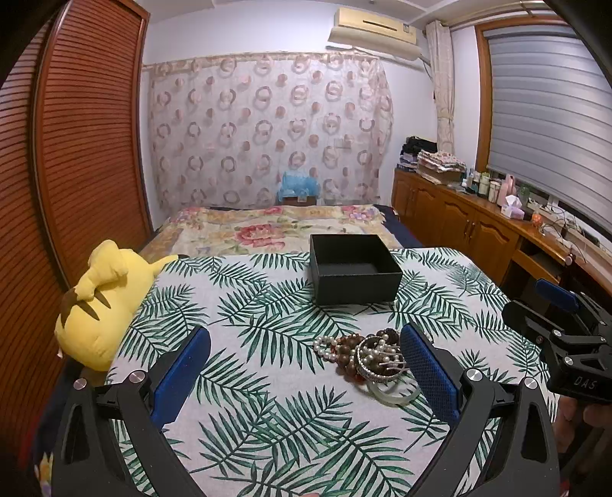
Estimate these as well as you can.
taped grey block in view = False.
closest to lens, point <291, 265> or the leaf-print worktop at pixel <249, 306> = The leaf-print worktop at pixel <249, 306>.
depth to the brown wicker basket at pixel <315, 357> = No brown wicker basket visible.
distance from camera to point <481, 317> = 0.312 m.
